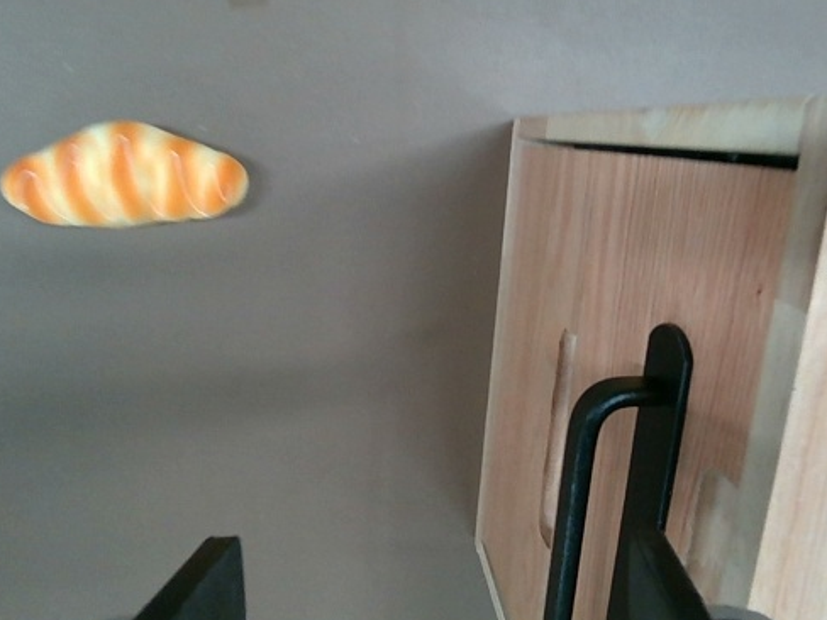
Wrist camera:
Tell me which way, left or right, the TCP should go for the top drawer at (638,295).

right

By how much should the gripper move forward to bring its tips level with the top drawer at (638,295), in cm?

roughly 10.4 centimeters

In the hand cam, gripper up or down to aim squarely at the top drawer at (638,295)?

up

